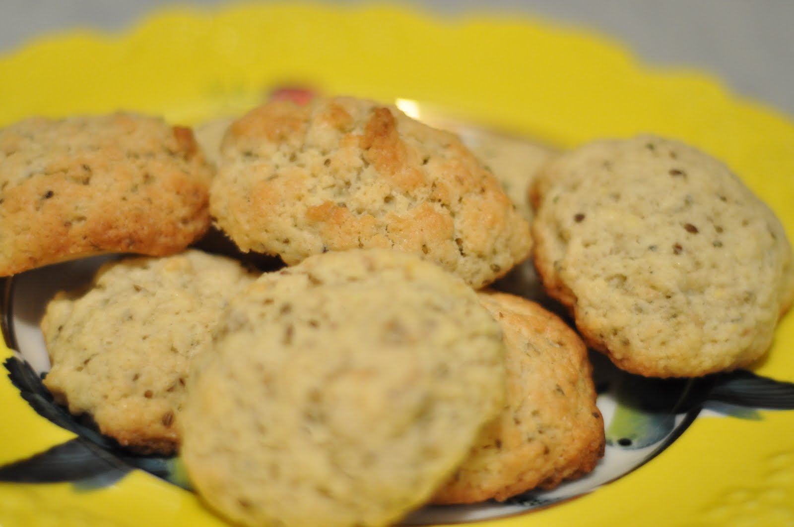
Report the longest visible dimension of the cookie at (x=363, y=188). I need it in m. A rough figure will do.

0.06 m

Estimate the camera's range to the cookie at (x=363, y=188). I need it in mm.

176 mm

